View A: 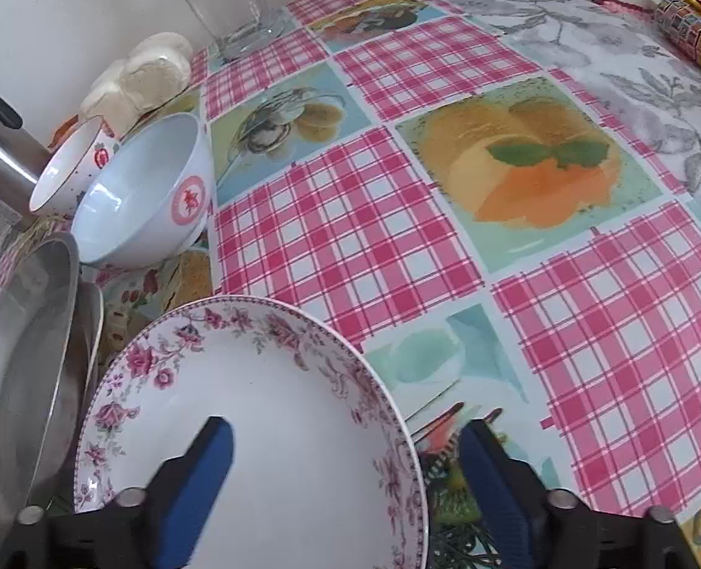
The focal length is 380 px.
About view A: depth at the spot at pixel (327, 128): 23.5 centimetres
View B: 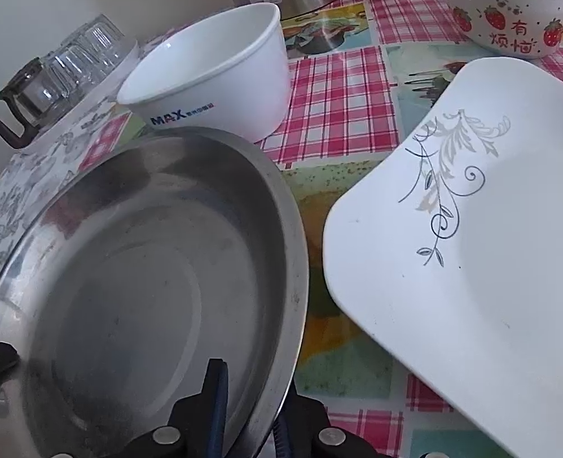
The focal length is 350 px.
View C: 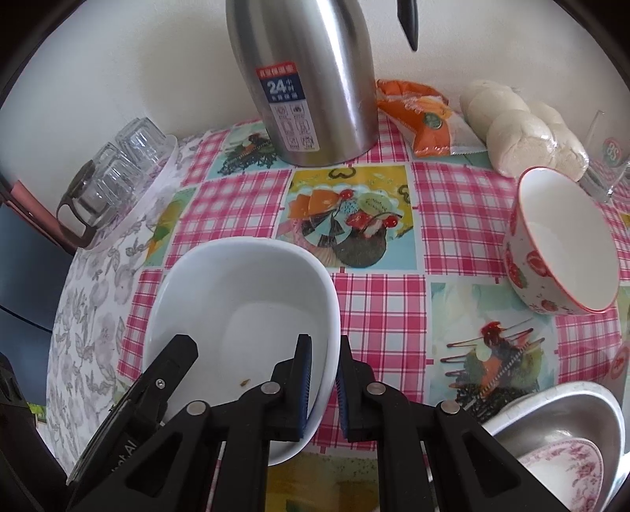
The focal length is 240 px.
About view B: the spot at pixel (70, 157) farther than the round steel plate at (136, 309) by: 17.0 centimetres
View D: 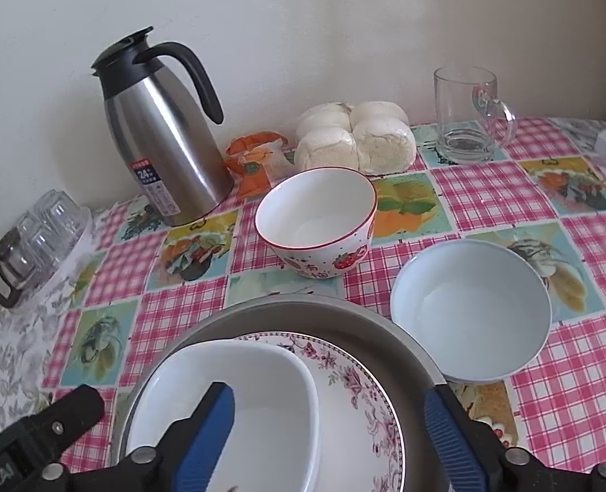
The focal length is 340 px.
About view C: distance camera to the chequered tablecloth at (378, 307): 16.2 centimetres
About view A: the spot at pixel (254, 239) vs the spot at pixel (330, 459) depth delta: 7.5 centimetres
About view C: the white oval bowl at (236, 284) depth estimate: 14.9 centimetres
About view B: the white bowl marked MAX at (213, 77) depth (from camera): 16.5 centimetres
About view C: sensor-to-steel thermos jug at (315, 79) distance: 14.6 centimetres
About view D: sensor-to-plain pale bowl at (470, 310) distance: 22.8 centimetres
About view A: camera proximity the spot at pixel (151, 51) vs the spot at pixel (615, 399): the spot at pixel (615, 399)
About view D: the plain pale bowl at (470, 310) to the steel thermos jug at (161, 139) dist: 39.3 centimetres
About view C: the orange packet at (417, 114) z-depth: 18.4 centimetres
